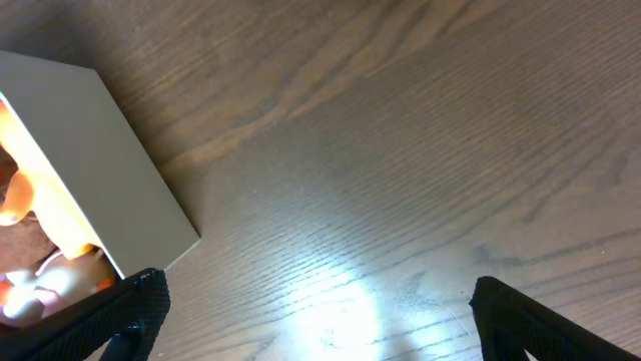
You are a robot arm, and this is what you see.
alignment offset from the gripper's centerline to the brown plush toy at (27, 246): 0.240 m to the left / 0.089 m down
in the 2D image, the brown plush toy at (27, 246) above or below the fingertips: above
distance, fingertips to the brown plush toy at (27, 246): 0.294 m
